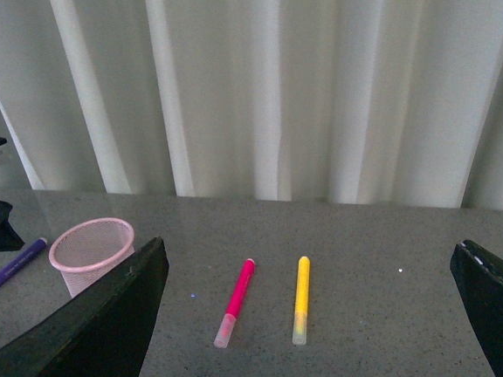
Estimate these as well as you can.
- how far from the pink pen near column 227, row 325 are the gripper tips right now
I need it in metres.
= 0.345
